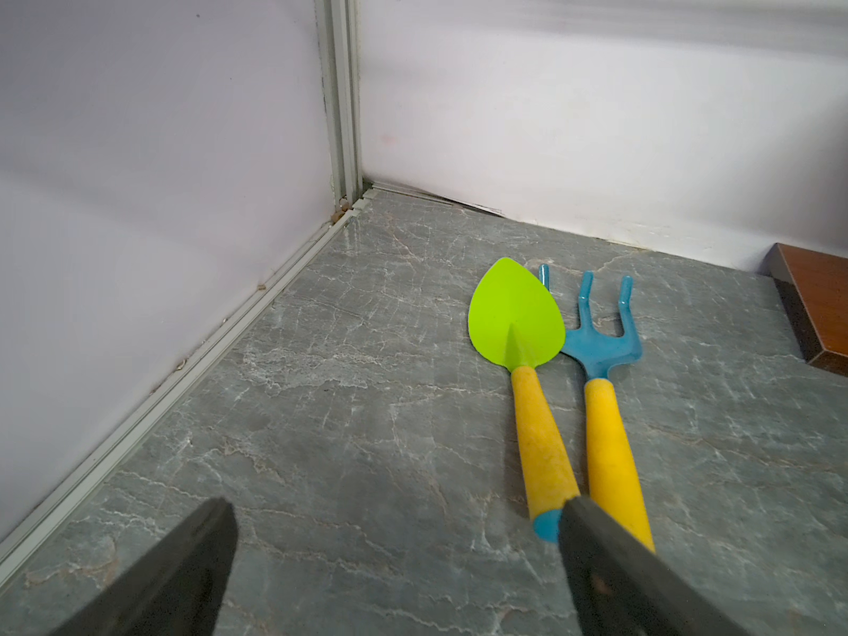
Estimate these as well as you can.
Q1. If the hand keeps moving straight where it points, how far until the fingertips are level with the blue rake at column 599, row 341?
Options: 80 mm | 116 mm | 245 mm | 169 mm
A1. 169 mm

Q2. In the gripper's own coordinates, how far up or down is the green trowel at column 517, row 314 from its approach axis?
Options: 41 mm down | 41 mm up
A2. 41 mm down

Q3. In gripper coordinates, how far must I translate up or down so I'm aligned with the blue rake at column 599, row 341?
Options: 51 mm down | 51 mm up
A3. 51 mm down

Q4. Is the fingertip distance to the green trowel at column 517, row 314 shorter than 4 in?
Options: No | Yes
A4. No

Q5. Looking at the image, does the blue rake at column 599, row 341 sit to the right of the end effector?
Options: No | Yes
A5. Yes

